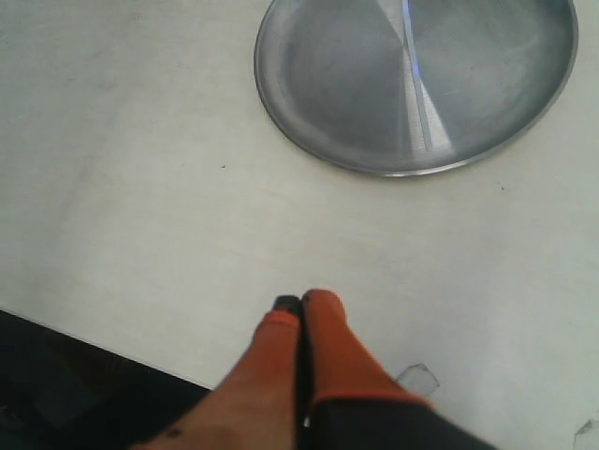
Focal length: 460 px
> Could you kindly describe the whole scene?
A pale, slightly marked tabletop fills most of the view, with a shiny grey round plate at the top, partly cut off by the edge of the photo. Orange and black gripper fingers reach in from the bottom, and small drawn outlines can be seen on the surface near the lower right. The area beyond the table's edge at the lower left is dark.
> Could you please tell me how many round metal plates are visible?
One round plate.
> When you look at this picture and think about how far things are from the camera, which would you say is nearer, the spot at (274, 218) or the spot at (459, 314)?
The spot at (459, 314).
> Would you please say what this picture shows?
The picture shows a round, grey metal plate on a pale tabletop, with orange and black gripper fingers reaching in from the bottom.
